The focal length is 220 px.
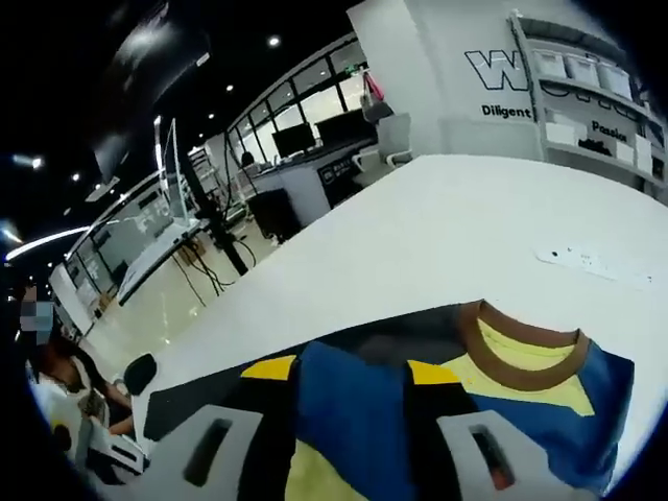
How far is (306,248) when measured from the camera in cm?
41.3

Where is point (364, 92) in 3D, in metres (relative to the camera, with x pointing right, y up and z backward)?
(0.193, 1.808, -1.854)

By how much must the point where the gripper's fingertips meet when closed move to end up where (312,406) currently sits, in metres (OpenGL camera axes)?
(-0.038, -0.060, -0.018)

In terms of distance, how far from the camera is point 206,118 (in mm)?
3580

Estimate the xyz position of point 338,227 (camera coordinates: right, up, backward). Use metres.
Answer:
(-0.017, 0.070, -0.452)

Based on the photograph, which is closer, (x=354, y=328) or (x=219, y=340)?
(x=354, y=328)

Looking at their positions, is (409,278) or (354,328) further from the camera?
(409,278)

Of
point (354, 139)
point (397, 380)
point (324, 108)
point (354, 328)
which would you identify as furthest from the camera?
point (324, 108)

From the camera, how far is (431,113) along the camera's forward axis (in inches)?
69.76

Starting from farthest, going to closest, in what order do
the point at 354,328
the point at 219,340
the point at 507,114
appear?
the point at 507,114 > the point at 219,340 > the point at 354,328

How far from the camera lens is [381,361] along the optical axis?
0.584 feet

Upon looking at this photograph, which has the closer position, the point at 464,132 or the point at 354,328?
the point at 354,328

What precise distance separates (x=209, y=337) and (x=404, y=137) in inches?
79.48

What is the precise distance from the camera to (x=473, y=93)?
1.461m

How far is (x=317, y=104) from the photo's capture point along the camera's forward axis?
10.377ft

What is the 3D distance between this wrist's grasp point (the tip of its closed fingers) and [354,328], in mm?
91

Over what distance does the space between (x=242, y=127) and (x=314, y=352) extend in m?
6.184

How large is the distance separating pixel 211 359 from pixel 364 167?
2108mm

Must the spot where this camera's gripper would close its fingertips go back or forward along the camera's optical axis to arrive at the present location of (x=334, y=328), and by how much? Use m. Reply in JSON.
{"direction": "forward", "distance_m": 0.110}

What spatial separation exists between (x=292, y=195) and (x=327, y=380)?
7.289ft

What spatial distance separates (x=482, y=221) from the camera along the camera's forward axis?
317mm

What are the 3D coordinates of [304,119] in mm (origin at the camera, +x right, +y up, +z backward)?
(-808, 2685, -3512)

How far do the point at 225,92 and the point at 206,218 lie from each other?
486.4 cm

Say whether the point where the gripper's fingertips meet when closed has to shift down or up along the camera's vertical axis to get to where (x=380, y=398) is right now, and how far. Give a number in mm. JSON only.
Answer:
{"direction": "down", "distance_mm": 48}

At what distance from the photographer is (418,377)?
0.089 metres

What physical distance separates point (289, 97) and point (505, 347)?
4715mm

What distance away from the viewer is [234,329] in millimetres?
281
